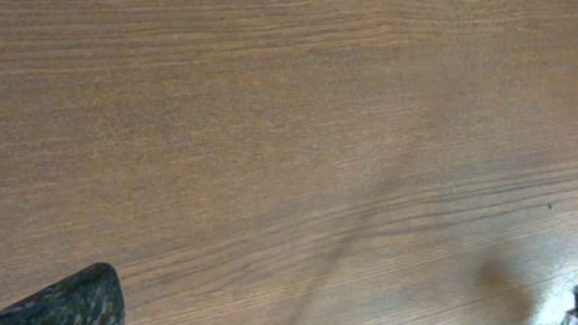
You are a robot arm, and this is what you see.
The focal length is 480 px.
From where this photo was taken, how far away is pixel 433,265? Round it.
approximately 40cm
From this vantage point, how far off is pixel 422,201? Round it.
approximately 40cm
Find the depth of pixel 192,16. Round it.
approximately 38cm
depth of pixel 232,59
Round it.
approximately 38cm
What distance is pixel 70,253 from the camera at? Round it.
approximately 35cm
